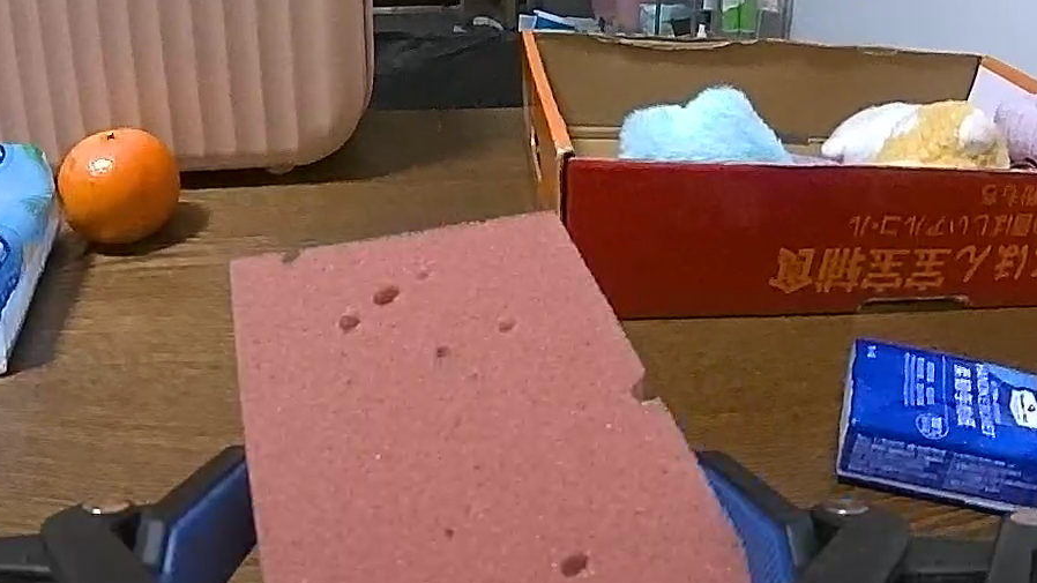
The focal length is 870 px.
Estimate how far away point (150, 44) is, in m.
0.434
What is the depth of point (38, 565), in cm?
9.1
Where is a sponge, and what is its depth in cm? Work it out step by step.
Pixel: (472, 451)
Edge pixels: (252, 499), (682, 432)
Apparent size = √((682 - 252)² + (499 - 432)²) = 435 px
Real size ≈ 6.7 cm
Depth = focal length · real size / apparent size = 870 · 6.7 / 435 = 13.4 cm
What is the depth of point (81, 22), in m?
0.424
